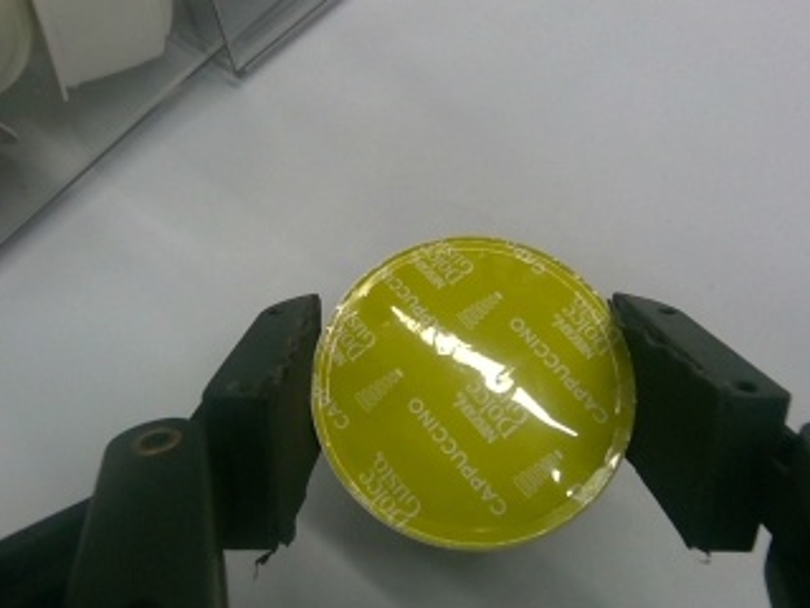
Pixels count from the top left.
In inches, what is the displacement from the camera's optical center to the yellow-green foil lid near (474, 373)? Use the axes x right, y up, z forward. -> (0.4, -0.4, 3.5)
